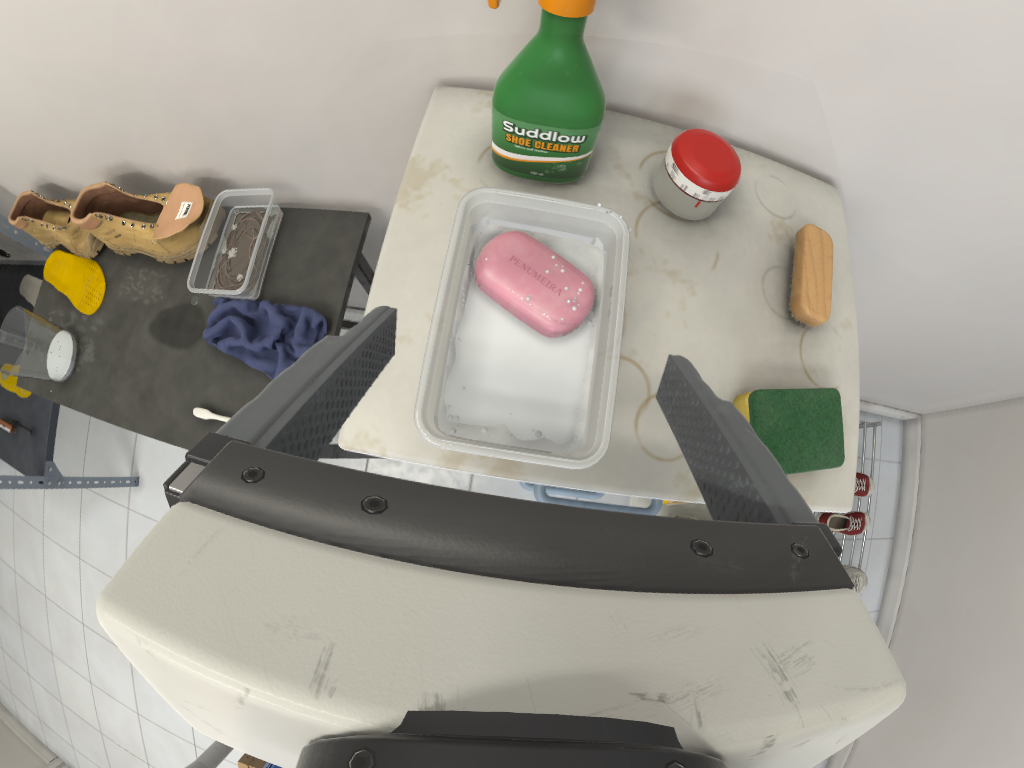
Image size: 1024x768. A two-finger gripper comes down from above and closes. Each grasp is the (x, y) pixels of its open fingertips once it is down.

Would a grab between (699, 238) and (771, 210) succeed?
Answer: No

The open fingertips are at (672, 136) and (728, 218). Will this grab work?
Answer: Yes

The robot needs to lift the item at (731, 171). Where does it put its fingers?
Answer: [[655, 147], [735, 206]]

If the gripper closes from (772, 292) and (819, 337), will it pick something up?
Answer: Yes

